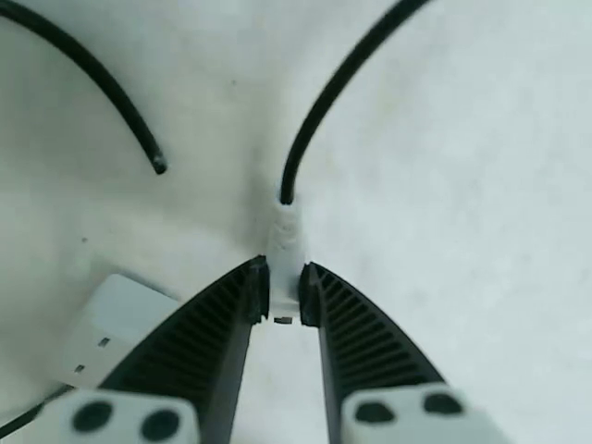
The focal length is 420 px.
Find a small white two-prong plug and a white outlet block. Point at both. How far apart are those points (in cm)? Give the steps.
Small white two-prong plug: at (285, 242), depth ≈ 12.0 cm
White outlet block: at (116, 324), depth ≈ 14.0 cm
Gap in the image plane ≈ 6.4 cm
Depth gap = 14.0 - 12.0 = 2.0 cm
Distance = √(gap in the image plane² + depth gap²) = √(6.4² + 2.0²) = 6.7 cm
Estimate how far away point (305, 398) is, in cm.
19.0
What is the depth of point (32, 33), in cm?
8.9
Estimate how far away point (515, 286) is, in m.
0.14
